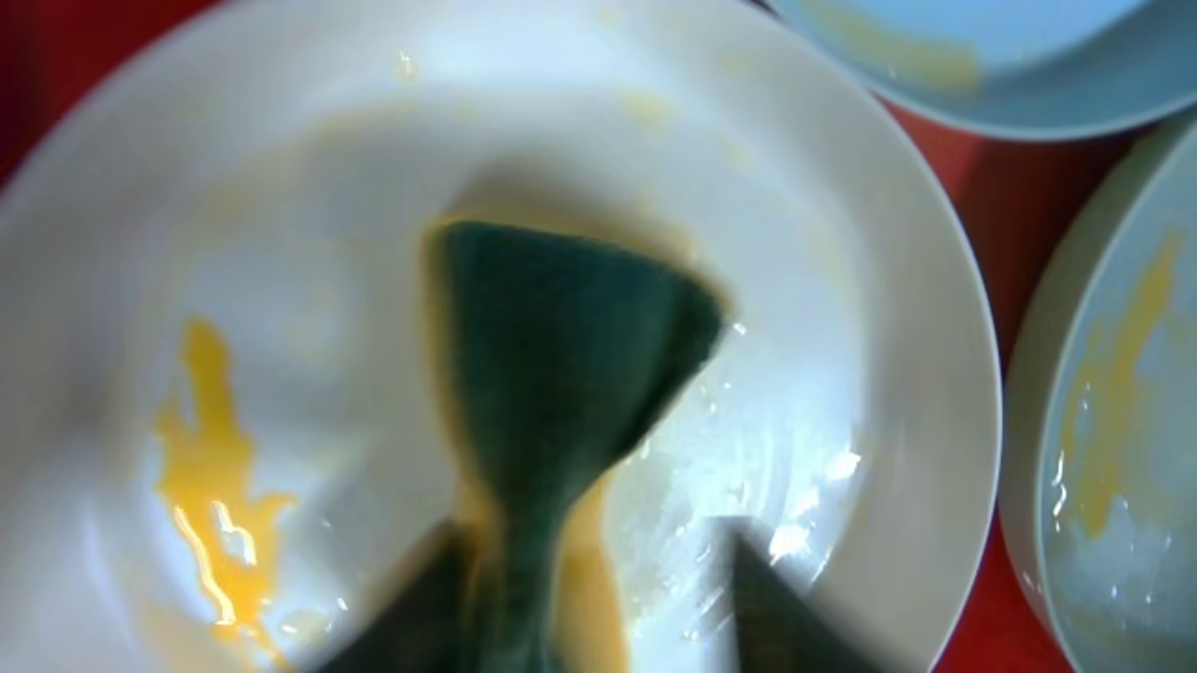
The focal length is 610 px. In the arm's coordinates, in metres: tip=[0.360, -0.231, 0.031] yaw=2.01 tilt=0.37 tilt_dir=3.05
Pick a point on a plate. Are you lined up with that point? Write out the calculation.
Plate: at (221, 206)
Spot straight below the gripper: (563, 474)
Gap right in the image ≈ -0.063 m
Gap up in the image ≈ 0.054 m
Image right, in the arm's axes = (cos(yaw), sin(yaw)) = (cos(2.01), sin(2.01)) = (-0.425, 0.905)
Image up, in the arm's axes = (-sin(yaw), cos(yaw)) = (-0.905, -0.425)
Move = gap right · image right + gap up · image up = -0.063 · (-0.425, 0.905) + 0.054 · (-0.905, -0.425) = (-0.022, -0.080) m
New position = tip + move = (0.360, -0.231) + (-0.022, -0.080) = (0.338, -0.311) m
Length of the move = √((-0.022)² + (-0.080)²) = 0.083 m
Lined up (within 0.02 m)? 0.083 ≥ 0.02, so no
